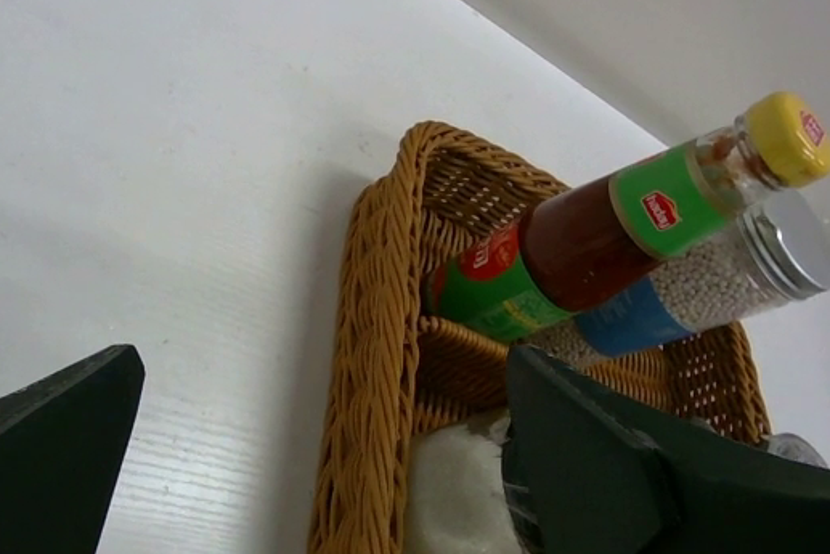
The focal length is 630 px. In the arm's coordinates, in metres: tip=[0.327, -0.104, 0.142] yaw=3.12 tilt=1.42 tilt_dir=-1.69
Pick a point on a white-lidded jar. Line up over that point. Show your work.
White-lidded jar: pixel (771, 260)
Where the gripper would land: (148, 467)
Offset right in the picture ≈ 0.209 m
Offset up in the picture ≈ 0.084 m
Picture right, in the arm's axes = (cos(yaw), sin(yaw)) = (cos(3.12), sin(3.12)) = (-1.000, 0.022)
Picture up, in the arm's axes = (-sin(yaw), cos(yaw)) = (-0.022, -1.000)
Move = offset right × picture right + offset up × picture up = 0.209 × (-1.000, 0.022) + 0.084 × (-0.022, -1.000) = (-0.211, -0.079) m
New position = tip + move = (0.327, -0.104) + (-0.211, -0.079) = (0.116, -0.183) m
Distance to move = √((-0.211)² + (-0.079)²) = 0.225 m
Lined up before the move (within 0.02 m)? 0.225 ≥ 0.02, so no
